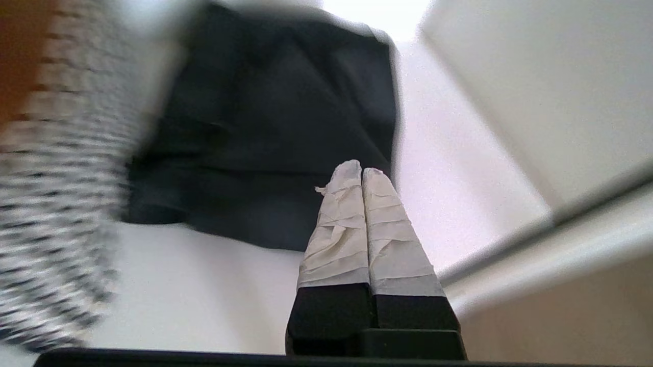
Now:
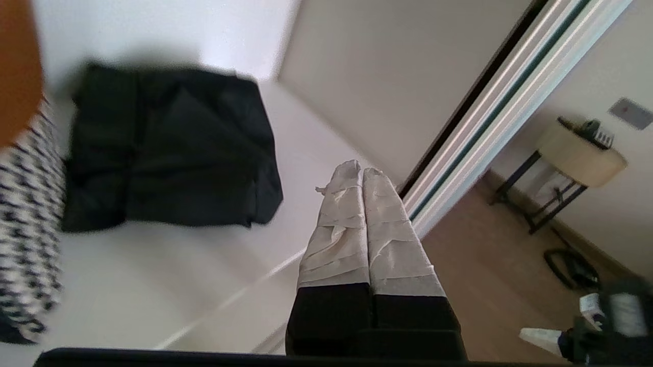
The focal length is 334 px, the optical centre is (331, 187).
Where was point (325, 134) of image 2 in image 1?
[468, 116]
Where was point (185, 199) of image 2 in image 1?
[262, 213]
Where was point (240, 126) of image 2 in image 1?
[357, 105]
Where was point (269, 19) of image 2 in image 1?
out of view
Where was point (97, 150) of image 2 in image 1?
[179, 121]
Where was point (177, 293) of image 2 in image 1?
[236, 325]
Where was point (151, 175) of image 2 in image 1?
[228, 170]
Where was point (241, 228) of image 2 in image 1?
hidden
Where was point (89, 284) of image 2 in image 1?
[144, 292]
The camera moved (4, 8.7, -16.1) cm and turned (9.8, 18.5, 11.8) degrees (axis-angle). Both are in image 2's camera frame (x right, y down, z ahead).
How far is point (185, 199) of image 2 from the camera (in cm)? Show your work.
Match in image 1: (262, 213)
Lens distortion: small
Corrected for the turn = (262, 213) rotated by (-9.8, -18.5, -11.8) degrees = (147, 308)
Parallax in y = 308 − 199 = 109 px
Pixels from centre = 308 − 187 = 121 px
Depth = (focal length × move down − pixels from centre × move ahead) ÷ parallax = (334 × 8.7 − 121 × (-16.1)) ÷ 109 = (2905.8 − (-1948.1)) ÷ 109 = 4853.9 ÷ 109 = 44.5 cm
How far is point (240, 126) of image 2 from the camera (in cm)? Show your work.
Match in image 1: (357, 105)
Lens distortion: small
Corrected for the turn = (357, 105) rotated by (-9.8, -18.5, -11.8) degrees = (237, 170)
Parallax in y = 170 − 126 = 44 px
Pixels from centre = 170 − 187 = -17 px
Depth = (focal length × move down − pixels from centre × move ahead) ÷ parallax = (334 × 8.7 − (-17) × (-16.1)) ÷ 44 = (2905.8 − 273.7) ÷ 44 = 2632.1 ÷ 44 = 59.8 cm
